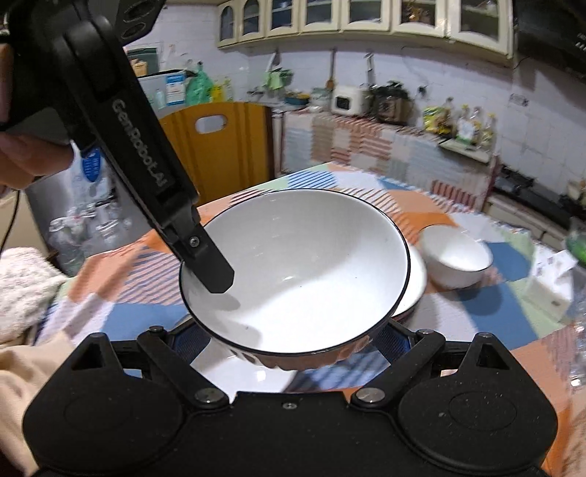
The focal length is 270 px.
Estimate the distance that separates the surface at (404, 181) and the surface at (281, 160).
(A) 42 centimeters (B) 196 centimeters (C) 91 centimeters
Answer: (C)
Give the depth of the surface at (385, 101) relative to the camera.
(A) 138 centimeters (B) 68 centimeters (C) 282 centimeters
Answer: (A)
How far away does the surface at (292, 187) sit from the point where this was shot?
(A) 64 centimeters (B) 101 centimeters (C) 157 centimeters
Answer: (A)
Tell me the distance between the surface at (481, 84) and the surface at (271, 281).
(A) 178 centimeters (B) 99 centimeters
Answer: (A)
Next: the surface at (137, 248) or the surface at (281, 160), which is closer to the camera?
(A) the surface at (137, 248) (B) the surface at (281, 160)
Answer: (A)
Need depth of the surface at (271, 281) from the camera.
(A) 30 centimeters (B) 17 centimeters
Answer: (B)
